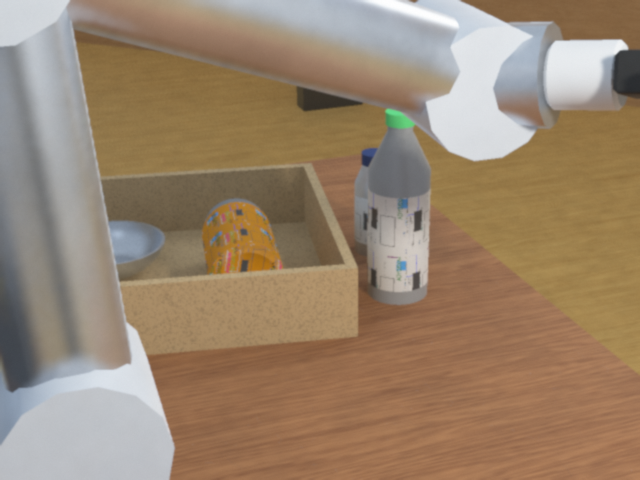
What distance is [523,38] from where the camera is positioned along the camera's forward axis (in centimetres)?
77.1

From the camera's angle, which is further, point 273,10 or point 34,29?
point 273,10

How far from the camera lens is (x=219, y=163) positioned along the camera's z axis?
3.48 metres

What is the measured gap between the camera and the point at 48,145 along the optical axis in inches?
22.13

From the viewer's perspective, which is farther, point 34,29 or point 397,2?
point 397,2

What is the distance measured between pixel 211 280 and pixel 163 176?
292 millimetres

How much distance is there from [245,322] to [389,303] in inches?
6.68

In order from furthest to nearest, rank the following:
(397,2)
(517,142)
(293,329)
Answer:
(293,329) > (517,142) > (397,2)

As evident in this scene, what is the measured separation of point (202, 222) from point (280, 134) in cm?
244.8

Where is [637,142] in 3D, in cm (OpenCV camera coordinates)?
(105.2, -32.3, 362.5)

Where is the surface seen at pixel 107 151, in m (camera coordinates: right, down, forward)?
(-0.700, -0.291, 3.602)

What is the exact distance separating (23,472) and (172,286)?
426 mm

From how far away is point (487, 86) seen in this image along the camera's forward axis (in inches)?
30.62

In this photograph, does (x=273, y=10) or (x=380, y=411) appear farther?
(x=380, y=411)

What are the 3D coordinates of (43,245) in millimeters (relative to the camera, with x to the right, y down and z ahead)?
(-147, 3, 580)

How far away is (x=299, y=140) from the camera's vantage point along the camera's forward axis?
144.99 inches

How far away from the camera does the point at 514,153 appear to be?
354.0cm

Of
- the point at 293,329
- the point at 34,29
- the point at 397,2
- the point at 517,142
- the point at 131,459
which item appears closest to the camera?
the point at 34,29

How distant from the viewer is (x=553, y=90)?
775 mm

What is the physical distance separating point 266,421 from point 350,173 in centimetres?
61.5

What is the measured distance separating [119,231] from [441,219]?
391 millimetres

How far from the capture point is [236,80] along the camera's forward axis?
4371mm

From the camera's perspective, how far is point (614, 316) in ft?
8.24
